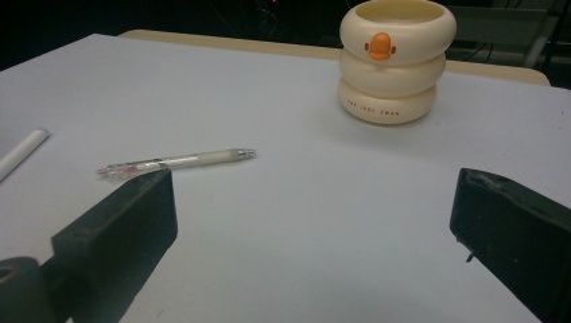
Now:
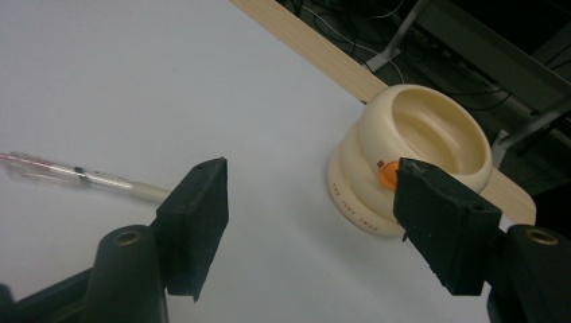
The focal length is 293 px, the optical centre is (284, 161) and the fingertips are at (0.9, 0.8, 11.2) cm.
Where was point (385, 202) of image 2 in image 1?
[391, 78]
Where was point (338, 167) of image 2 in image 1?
[344, 85]
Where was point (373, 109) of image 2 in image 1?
[344, 21]
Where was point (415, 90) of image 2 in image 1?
[369, 3]
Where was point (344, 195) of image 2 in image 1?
[359, 102]
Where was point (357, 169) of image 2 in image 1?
[357, 72]
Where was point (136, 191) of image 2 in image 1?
[202, 160]
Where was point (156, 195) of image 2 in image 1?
[220, 156]
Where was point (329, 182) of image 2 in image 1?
[345, 104]
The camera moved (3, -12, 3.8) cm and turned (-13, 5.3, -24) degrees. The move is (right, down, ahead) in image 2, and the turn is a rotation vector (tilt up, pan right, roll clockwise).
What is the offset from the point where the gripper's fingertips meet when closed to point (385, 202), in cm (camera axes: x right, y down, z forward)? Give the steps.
In image 1: (391, 78)
Lens distortion: small
Without the rotation = (391, 78) rotated by (13, -5.3, 24) degrees = (408, 56)
Shift in y = 56 - 202 = -146 px
Pixels from centre = 56 - 161 = -105 px
Depth = (focal length * move down - pixels from centre * move ahead) / shift = (293 * (-12) - (-105) * 3.8) / (-146) = (-3516 - (-399)) / (-146) = -3117 / (-146) = 21.3 cm
Right of the camera = (x - centre x) * depth / focal length = (385 - 284) * 21.3 / 293 = 7.3 cm
Down from the camera = (y - centre y) * depth / focal length = (202 - 161) * 21.3 / 293 = 3.0 cm
Offset = (right, down, depth) - fingertips = (7.3, 3.0, 21.3) - (0.9, 0.8, 11.2) = (6.4, 2.2, 10.1) cm
Would the fingertips close on that exact spot? no
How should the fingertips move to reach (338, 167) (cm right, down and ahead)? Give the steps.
In image 1: (344, 85)
Lens distortion: small
Without the rotation = (344, 85) rotated by (13, -5.3, 24) degrees = (362, 41)
Shift in y = 41 - 167 = -126 px
Pixels from centre = 41 - 161 = -120 px
Depth = (focal length * move down - pixels from centre * move ahead) / shift = (293 * (-12) - (-120) * 3.8) / (-126) = (-3516 - (-456)) / (-126) = -3060 / (-126) = 24.3 cm
Right of the camera = (x - centre x) * depth / focal length = (338 - 284) * 24.3 / 293 = 4.5 cm
Down from the camera = (y - centre y) * depth / focal length = (167 - 161) * 24.3 / 293 = 0.5 cm
Offset = (right, down, depth) - fingertips = (4.5, 0.5, 24.3) - (0.9, 0.8, 11.2) = (3.6, -0.3, 13.1) cm
Would the fingertips close on that exact spot? no
